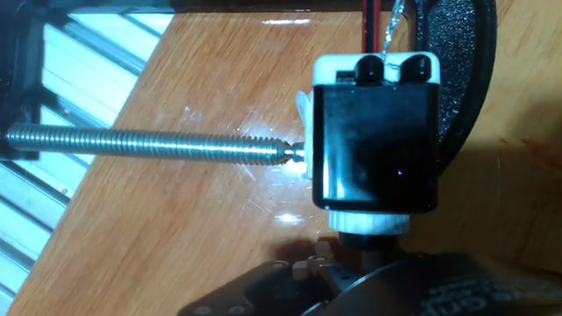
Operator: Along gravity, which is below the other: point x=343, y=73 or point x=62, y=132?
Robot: Point x=62, y=132.
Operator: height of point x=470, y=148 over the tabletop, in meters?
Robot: 0.000 m.
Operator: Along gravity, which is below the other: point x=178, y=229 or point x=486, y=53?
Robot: Point x=178, y=229.
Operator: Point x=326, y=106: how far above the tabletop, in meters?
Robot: 0.086 m.
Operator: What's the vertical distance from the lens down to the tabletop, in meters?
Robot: 0.226 m.
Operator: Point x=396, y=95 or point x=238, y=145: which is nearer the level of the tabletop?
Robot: Point x=238, y=145.
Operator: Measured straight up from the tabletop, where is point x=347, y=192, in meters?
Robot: 0.085 m.
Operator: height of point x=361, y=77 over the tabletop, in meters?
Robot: 0.088 m.
